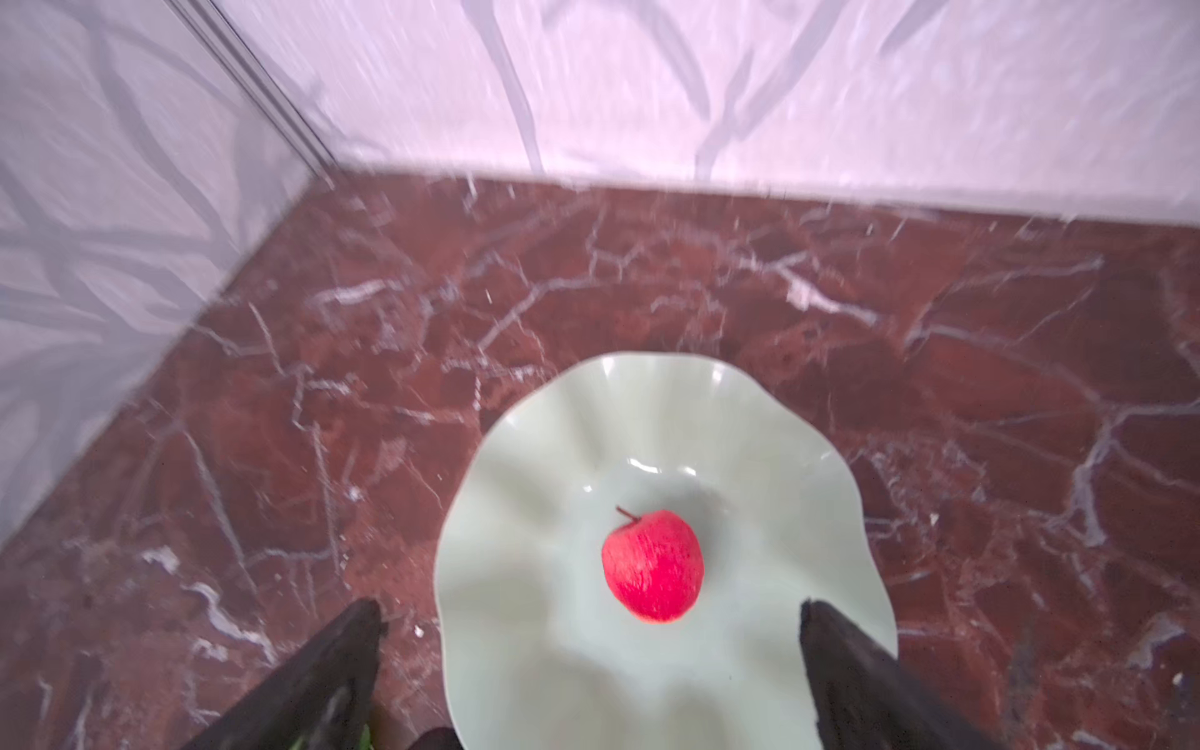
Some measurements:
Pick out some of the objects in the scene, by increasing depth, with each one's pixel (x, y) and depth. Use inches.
red apple: [653, 564]; 8.7 in
white scalloped bowl: [539, 654]; 9.7 in

